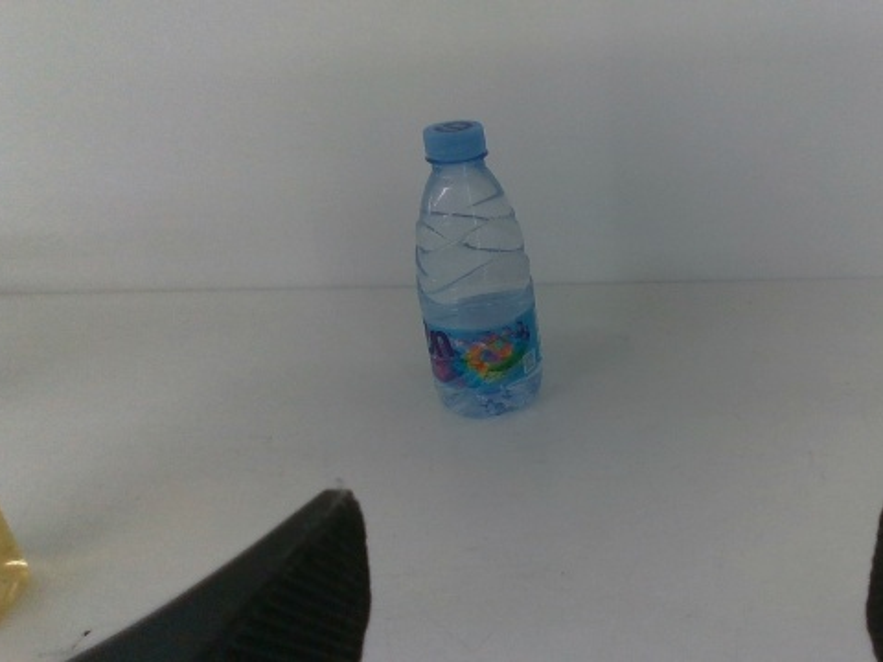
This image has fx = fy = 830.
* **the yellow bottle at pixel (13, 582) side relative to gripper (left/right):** Left.
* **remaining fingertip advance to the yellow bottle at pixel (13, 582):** 0.210 m.
